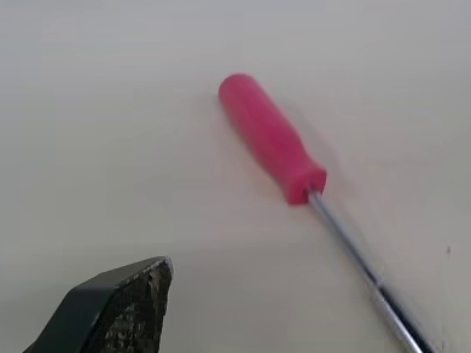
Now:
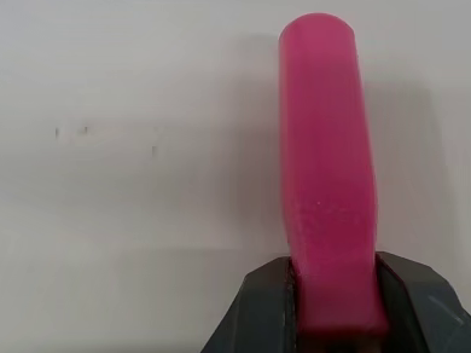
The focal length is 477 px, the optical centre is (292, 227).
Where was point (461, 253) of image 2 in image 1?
out of view
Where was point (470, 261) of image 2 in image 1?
out of view
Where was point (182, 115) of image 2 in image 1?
out of view
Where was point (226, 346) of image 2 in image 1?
on the gripper
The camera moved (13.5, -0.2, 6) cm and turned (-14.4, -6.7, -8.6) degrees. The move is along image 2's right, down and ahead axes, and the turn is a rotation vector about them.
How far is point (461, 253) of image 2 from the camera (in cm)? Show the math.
In image 1: out of view, so can't triangulate
Depth by eye: about 10.7 cm
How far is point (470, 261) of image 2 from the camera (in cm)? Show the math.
In image 1: out of view, so can't triangulate
Depth by eye: about 10.6 cm
